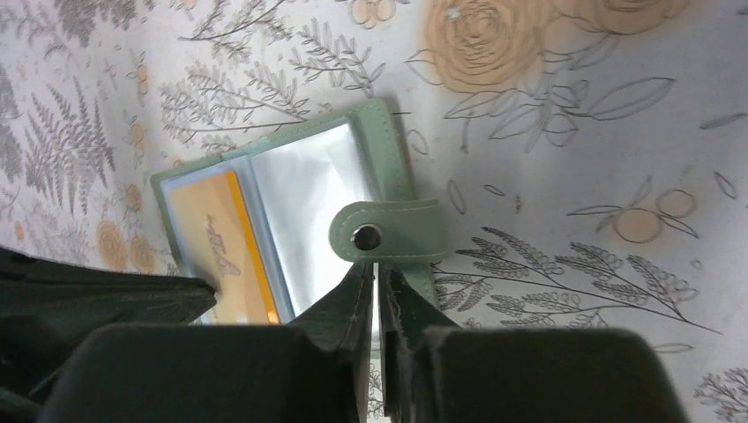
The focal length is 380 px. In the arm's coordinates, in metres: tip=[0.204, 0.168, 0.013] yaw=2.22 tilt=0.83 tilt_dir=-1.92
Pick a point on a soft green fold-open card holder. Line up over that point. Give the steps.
Soft green fold-open card holder: pixel (408, 218)
Going straight down, the gripper lands at: (387, 256)
Offset right in the picture: about 0.014 m
Offset up in the picture: about 0.020 m
Picture right, in the arm's axes = (cos(yaw), sin(yaw)) = (cos(2.22), sin(2.22)) = (-0.605, 0.797)
Picture up, in the arm's axes = (-sin(yaw), cos(yaw)) = (-0.797, -0.605)
Move = offset right * picture right + offset up * picture up = 0.014 * (-0.605, 0.797) + 0.020 * (-0.797, -0.605) = (-0.024, -0.001) m
New position = tip + move = (0.204, 0.168) + (-0.024, -0.001) = (0.180, 0.167) m
Distance to move = sqrt((-0.024)^2 + (-0.001)^2) = 0.024 m
Already lined up (within 0.02 m)? 0.024 >= 0.02, so no
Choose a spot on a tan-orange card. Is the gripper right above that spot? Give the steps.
Tan-orange card: pixel (209, 211)
Going straight down, the gripper lands at: (387, 256)
Offset right in the picture: about -0.096 m
Offset up in the picture: about 0.013 m
Picture right, in the arm's axes = (cos(yaw), sin(yaw)) = (cos(2.22), sin(2.22)) = (-0.605, 0.797)
Picture up, in the arm's axes = (-sin(yaw), cos(yaw)) = (-0.797, -0.605)
Move = offset right * picture right + offset up * picture up = -0.096 * (-0.605, 0.797) + 0.013 * (-0.797, -0.605) = (0.048, -0.084) m
New position = tip + move = (0.204, 0.168) + (0.048, -0.084) = (0.252, 0.084) m
Distance to move = sqrt(0.048^2 + (-0.084)^2) = 0.097 m
Lined up (within 0.02 m)? 0.097 >= 0.02, so no
